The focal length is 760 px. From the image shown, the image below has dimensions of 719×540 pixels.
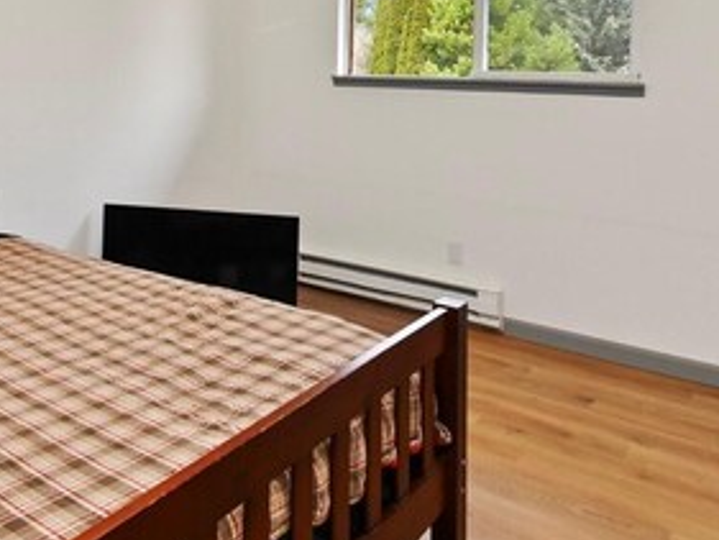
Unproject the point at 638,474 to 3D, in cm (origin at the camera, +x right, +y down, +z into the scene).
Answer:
(82, 60, 263)

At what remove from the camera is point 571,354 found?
11.8 ft

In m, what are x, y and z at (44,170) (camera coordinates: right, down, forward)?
(-1.41, -0.44, 3.21)

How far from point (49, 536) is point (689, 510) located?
6.39ft

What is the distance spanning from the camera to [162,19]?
3688mm

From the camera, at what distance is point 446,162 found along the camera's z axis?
3805 mm

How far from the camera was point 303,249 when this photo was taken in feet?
14.1

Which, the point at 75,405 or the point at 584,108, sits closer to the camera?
the point at 75,405

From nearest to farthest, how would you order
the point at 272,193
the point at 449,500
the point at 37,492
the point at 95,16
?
the point at 37,492 → the point at 449,500 → the point at 95,16 → the point at 272,193

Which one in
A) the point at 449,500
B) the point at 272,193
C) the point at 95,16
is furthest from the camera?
the point at 272,193

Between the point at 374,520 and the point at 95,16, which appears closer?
the point at 374,520

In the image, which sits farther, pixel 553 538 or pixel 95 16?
pixel 95 16

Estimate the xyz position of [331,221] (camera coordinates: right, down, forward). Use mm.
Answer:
(-172, -276, 4224)

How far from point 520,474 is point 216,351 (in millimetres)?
1209

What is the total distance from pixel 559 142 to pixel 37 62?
2326 millimetres

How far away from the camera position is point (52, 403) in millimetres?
1462

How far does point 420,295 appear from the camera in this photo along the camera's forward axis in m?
3.91

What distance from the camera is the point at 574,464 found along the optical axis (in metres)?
2.66

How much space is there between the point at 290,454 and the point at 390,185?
9.22ft

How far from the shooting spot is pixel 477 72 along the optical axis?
12.0ft

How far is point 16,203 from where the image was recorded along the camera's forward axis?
10.2 ft

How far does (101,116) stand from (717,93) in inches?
103

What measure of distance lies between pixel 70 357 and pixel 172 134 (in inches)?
95.0
